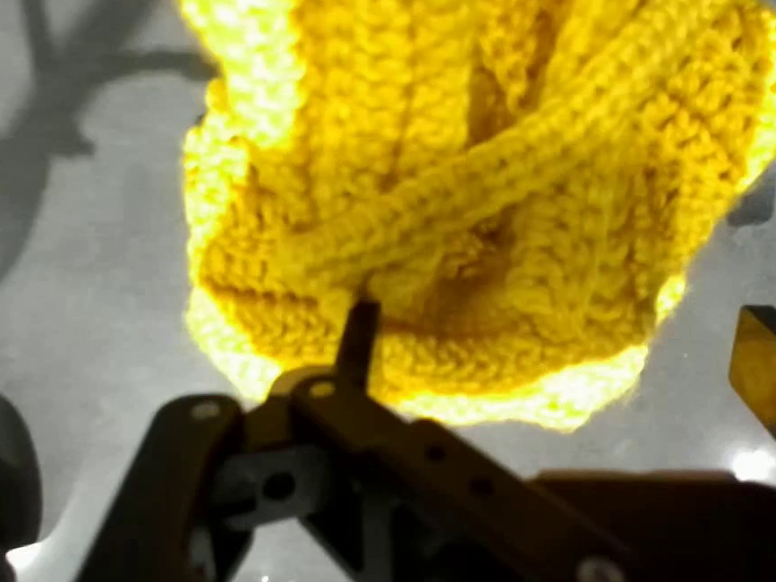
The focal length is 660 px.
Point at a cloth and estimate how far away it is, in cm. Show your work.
Pixel: (421, 170)
Edge pixels: (183, 184), (753, 184)
Size in the image = 753 − 183 = 570 px
True size ≈ 13.3 cm
Distance from the camera = focal length × true size ÷ size in the image = 660 × 13.3 ÷ 570 = 15.4 cm
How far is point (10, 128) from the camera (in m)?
0.19
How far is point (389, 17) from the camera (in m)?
0.13
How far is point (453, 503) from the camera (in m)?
0.08
